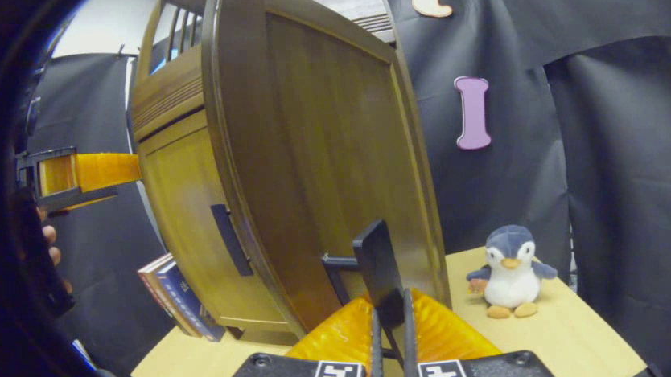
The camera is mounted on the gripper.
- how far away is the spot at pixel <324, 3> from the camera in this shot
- About 0.309 metres from the camera.
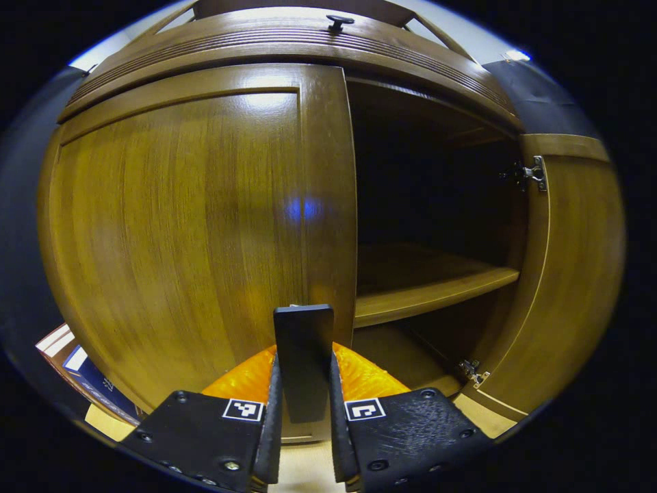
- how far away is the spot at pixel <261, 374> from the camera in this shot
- About 0.091 metres from the camera.
